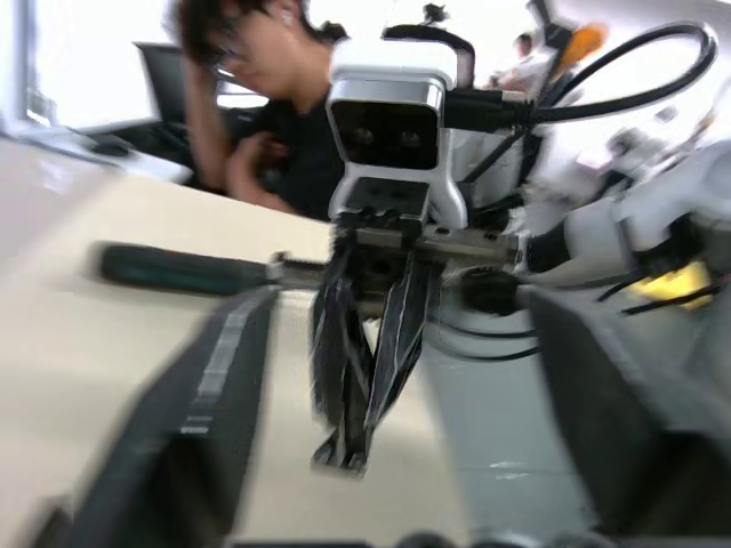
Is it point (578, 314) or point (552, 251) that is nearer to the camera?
point (578, 314)

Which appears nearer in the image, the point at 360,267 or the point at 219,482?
the point at 219,482

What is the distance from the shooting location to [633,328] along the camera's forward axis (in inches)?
2.91

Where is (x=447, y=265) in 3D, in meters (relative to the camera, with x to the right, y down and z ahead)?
(0.035, -0.004, 0.195)

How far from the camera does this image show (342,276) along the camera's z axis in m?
0.17

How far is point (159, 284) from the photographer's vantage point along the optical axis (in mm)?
445

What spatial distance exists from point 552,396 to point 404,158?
0.399ft

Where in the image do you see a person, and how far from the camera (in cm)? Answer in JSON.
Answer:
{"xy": [275, 102], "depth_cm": 92.0}

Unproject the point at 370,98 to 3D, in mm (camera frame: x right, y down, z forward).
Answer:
(2, -64, 163)

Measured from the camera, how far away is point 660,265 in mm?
303

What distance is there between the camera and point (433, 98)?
15.8 cm

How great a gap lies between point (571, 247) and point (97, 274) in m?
0.42

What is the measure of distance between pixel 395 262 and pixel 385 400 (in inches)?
2.43

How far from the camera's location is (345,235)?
17.5 cm

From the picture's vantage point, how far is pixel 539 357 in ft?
0.31

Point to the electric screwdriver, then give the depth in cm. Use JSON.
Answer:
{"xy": [184, 267], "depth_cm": 45.1}

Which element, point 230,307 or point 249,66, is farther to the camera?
point 249,66

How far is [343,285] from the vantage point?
0.16 metres
